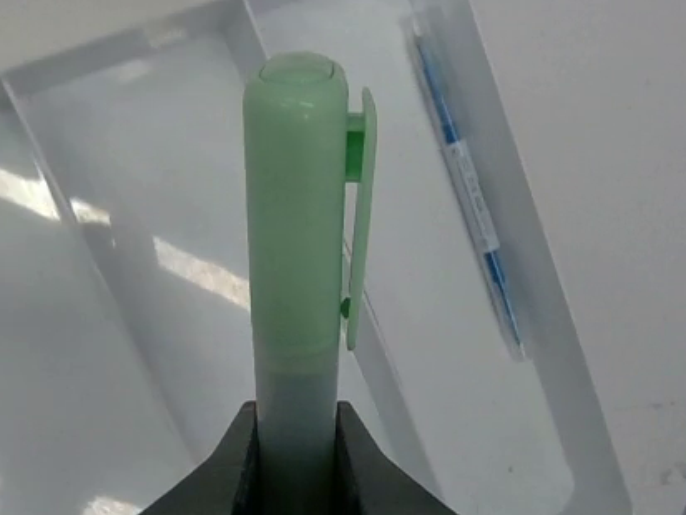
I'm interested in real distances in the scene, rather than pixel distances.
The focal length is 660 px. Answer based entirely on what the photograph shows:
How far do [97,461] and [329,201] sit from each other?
0.599ft

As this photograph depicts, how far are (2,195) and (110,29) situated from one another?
0.227 ft

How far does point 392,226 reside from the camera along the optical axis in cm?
27.3

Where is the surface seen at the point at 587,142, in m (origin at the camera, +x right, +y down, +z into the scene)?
(0.113, -0.053, 0.314)

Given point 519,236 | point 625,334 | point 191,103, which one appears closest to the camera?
point 191,103

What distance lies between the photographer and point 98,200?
228 millimetres

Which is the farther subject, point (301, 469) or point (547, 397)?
point (547, 397)

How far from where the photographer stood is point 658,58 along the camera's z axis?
1.084 feet

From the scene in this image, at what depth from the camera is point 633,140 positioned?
1.066 feet

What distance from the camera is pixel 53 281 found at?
222 millimetres

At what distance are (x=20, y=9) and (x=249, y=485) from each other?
19.5 centimetres

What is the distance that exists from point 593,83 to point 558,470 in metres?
0.182

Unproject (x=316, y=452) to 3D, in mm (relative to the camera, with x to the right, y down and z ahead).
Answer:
(-5, 33, 109)

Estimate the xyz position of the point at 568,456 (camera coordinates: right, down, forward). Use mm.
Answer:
(107, 94, 308)

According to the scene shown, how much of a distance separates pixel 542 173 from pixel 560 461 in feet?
0.443

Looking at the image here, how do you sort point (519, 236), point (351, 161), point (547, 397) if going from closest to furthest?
point (351, 161) < point (519, 236) < point (547, 397)

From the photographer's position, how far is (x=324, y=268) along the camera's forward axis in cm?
9.4

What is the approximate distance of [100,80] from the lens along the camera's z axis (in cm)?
22.8

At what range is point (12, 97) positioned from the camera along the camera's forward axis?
211 mm

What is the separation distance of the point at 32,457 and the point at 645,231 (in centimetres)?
29.2

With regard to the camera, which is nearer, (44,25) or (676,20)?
(44,25)

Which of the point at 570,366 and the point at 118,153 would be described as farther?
the point at 570,366

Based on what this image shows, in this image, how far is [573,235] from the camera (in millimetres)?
312
